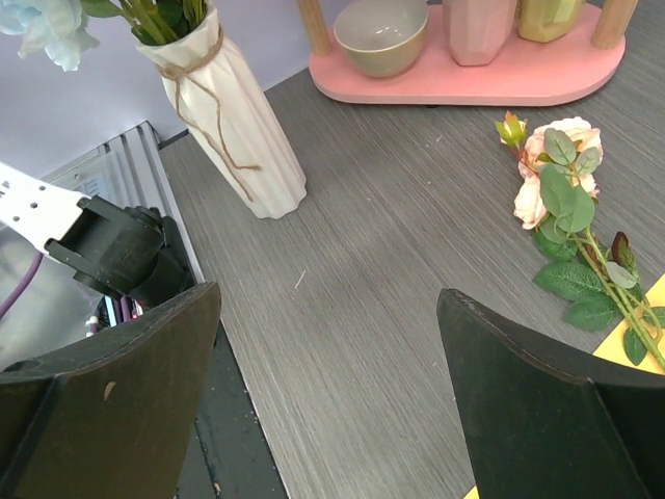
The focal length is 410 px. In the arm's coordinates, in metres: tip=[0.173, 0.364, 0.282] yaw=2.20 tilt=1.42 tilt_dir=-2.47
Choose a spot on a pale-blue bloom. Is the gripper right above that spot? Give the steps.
Pale-blue bloom: at (52, 25)
Where the gripper would land: (397, 412)
Offset right in the picture ≈ -0.141 m
Offset up in the picture ≈ 0.151 m
Picture right, in the arm's axes = (cos(yaw), sin(yaw)) = (cos(2.20), sin(2.20)) = (-0.589, 0.808)
Picture up, in the arm's axes = (-sin(yaw), cos(yaw)) = (-0.808, -0.589)
Move = offset right × picture right + offset up × picture up = -0.141 × (-0.589, 0.808) + 0.151 × (-0.808, -0.589) = (-0.039, -0.203) m
New position = tip + move = (0.173, 0.364) + (-0.039, -0.203) = (0.134, 0.161) m
Length of the move = √((-0.039)² + (-0.203)²) = 0.207 m
Lined up (within 0.02 m)? 0.207 ≥ 0.02, so no
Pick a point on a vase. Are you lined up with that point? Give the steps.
Vase: at (211, 85)
Where the gripper would land: (397, 412)
Offset right in the picture ≈ -0.113 m
Offset up in the picture ≈ 0.220 m
Picture right, in the arm's axes = (cos(yaw), sin(yaw)) = (cos(2.20), sin(2.20)) = (-0.589, 0.808)
Picture up, in the arm's axes = (-sin(yaw), cos(yaw)) = (-0.808, -0.589)
Move = offset right × picture right + offset up × picture up = -0.113 × (-0.589, 0.808) + 0.220 × (-0.808, -0.589) = (-0.111, -0.221) m
New position = tip + move = (0.173, 0.364) + (-0.111, -0.221) = (0.062, 0.143) m
Length of the move = √((-0.111)² + (-0.221)²) = 0.247 m
Lined up (within 0.02 m)? 0.247 ≥ 0.02, so no
